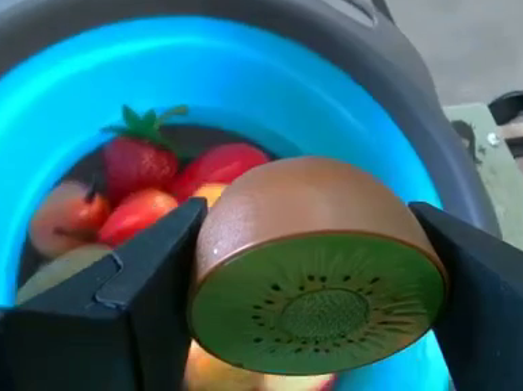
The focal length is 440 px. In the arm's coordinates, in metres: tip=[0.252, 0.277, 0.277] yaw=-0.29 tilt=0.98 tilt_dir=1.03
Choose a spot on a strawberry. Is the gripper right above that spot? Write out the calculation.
Strawberry: pixel (142, 161)
Where the gripper would land: (307, 227)
Offset right in the picture ≈ -0.040 m
Offset up in the picture ≈ 0.054 m
Picture right, in the arm's axes = (cos(yaw), sin(yaw)) = (cos(-0.29), sin(-0.29)) = (0.958, -0.286)
Picture up, in the arm's axes = (-sin(yaw), cos(yaw)) = (0.286, 0.958)
Move = offset right × picture right + offset up × picture up = -0.040 × (0.958, -0.286) + 0.054 × (0.286, 0.958) = (-0.023, 0.063) m
New position = tip + move = (0.252, 0.277) + (-0.023, 0.063) = (0.229, 0.340) m
Distance to move = √((-0.023)² + 0.063²) = 0.067 m
Lined up (within 0.02 m)? 0.067 ≥ 0.02, so no
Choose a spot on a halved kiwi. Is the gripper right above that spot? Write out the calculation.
Halved kiwi: pixel (320, 290)
Where the gripper would land: (307, 227)
Offset right in the picture ≈ -0.009 m (measured parallel to the ground, though from here the point appears right of the landing spot)
Offset up in the picture ≈ -0.022 m
Picture right, in the arm's axes = (cos(yaw), sin(yaw)) = (cos(-0.29), sin(-0.29)) = (0.958, -0.286)
Picture up, in the arm's axes = (-sin(yaw), cos(yaw)) = (0.286, 0.958)
Move = offset right × picture right + offset up × picture up = -0.009 × (0.958, -0.286) + (-0.022) × (0.286, 0.958) = (-0.015, -0.019) m
New position = tip + move = (0.252, 0.277) + (-0.015, -0.019) = (0.237, 0.258) m
Distance to move = √((-0.015)² + (-0.019)²) = 0.024 m
Lined up (within 0.02 m)? 0.024 ≥ 0.02, so no
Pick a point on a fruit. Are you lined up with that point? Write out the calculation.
Fruit: pixel (148, 203)
Where the gripper would land: (307, 227)
Offset right in the picture ≈ -0.036 m
Offset up in the picture ≈ 0.032 m
Picture right, in the arm's axes = (cos(yaw), sin(yaw)) = (cos(-0.29), sin(-0.29)) = (0.958, -0.286)
Picture up, in the arm's axes = (-sin(yaw), cos(yaw)) = (0.286, 0.958)
Move = offset right × picture right + offset up × picture up = -0.036 × (0.958, -0.286) + 0.032 × (0.286, 0.958) = (-0.025, 0.041) m
New position = tip + move = (0.252, 0.277) + (-0.025, 0.041) = (0.227, 0.318) m
Distance to move = √((-0.025)² + 0.041²) = 0.048 m
Lined up (within 0.02 m)? 0.048 ≥ 0.02, so no
